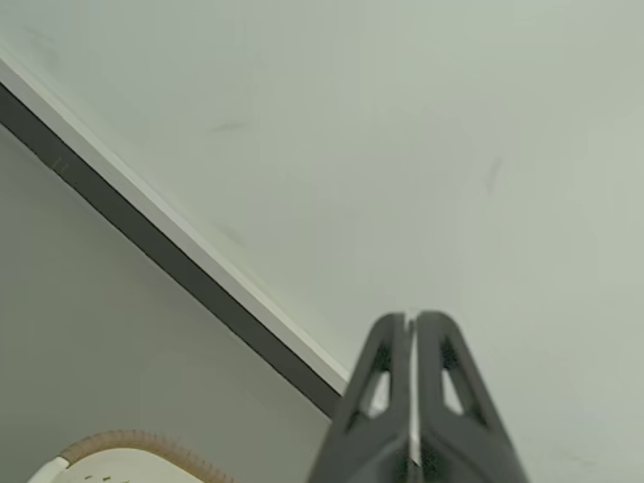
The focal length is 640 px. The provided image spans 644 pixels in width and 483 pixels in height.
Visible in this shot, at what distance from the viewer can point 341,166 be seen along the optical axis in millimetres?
653

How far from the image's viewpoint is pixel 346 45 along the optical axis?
0.596 m

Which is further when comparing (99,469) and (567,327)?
(567,327)

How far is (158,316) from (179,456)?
0.285 metres

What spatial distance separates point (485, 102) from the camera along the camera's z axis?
1.917 ft

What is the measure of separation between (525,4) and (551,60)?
53 mm

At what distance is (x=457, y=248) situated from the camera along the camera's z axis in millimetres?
660

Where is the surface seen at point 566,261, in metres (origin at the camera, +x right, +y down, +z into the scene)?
(0.252, 0.020, 0.634)

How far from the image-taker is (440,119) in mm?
602

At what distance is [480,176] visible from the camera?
619mm

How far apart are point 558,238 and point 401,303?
18.7 centimetres

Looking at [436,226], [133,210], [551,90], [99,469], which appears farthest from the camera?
[133,210]

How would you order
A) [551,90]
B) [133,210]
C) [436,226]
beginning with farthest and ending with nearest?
[133,210], [436,226], [551,90]

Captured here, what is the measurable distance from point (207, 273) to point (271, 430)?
0.643 ft

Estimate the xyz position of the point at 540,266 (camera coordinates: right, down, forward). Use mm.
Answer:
(228, 26, 645)

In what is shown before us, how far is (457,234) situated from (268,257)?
21.5cm

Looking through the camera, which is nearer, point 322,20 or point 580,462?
point 322,20

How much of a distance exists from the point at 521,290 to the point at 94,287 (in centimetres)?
44.9

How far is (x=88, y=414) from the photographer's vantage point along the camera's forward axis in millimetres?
602

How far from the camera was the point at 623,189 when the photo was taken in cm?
58.5

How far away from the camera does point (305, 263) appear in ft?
2.354

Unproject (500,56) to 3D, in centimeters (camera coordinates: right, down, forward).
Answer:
(16.0, -16.5, 56.3)

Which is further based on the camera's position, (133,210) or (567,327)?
(133,210)
